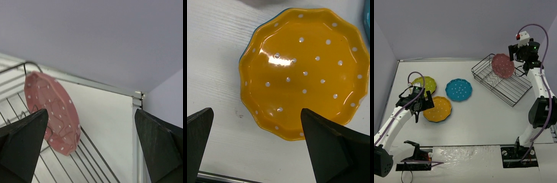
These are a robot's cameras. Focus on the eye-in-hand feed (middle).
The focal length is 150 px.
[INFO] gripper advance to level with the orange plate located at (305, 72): 8.7 cm
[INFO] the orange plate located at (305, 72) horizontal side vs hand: right
